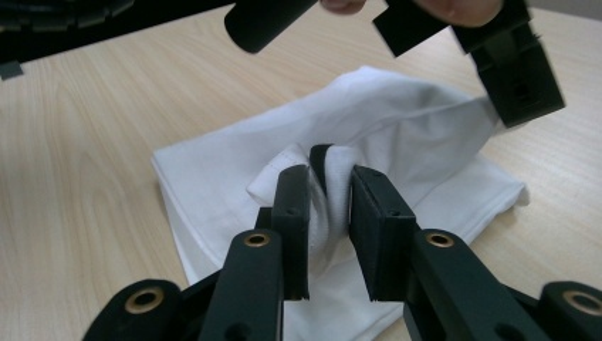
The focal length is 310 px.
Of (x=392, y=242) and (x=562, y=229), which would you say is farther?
(x=562, y=229)

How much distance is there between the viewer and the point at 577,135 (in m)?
0.219

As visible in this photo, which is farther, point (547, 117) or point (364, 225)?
point (547, 117)

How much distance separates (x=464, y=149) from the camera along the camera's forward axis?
17.9cm

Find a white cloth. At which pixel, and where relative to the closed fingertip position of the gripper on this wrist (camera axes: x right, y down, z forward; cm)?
[398,135], offset (4.6, -2.6, 6.2)

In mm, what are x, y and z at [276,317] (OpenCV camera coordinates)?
(-4, 24, 50)

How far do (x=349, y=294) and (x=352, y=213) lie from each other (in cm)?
6.5

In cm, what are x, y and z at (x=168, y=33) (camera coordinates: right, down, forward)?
(-17.7, -18.4, 41.1)

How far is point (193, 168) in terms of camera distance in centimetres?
21.0

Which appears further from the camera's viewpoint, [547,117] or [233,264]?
[547,117]

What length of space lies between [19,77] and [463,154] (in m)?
0.451

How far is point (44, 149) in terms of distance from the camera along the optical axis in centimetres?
24.8

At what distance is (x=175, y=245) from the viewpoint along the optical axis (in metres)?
0.174

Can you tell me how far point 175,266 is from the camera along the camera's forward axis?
165 mm

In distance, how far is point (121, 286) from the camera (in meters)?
0.159

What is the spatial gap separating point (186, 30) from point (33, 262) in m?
0.342

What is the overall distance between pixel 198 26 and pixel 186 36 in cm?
3.6

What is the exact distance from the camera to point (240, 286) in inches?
2.21
